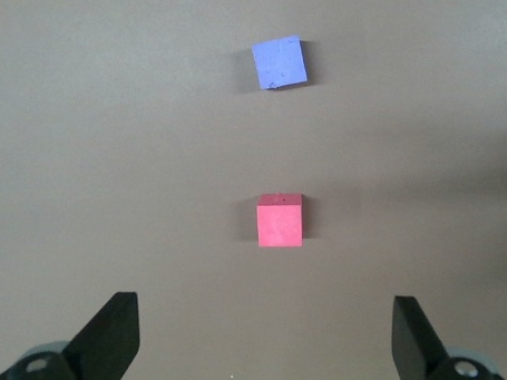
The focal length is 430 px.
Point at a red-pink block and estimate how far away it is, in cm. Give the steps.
Location: (279, 208)
Endpoints: (280, 194), (280, 246)
Apparent size = 246 - 194 = 52 px
Physical size ≈ 7.5 cm
Distance from the camera = focal length × physical size / apparent size = 430 × 7.5 / 52 = 62.0 cm
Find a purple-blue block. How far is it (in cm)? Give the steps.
Location: (279, 57)
Endpoints: (275, 40), (284, 85)
Apparent size = √((284 - 275)² + (85 - 40)²) = 46 px
Physical size ≈ 5.8 cm
Distance from the camera = focal length × physical size / apparent size = 430 × 5.8 / 46 = 54.2 cm
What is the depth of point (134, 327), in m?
0.15
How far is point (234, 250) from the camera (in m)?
0.66
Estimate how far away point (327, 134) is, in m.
0.63
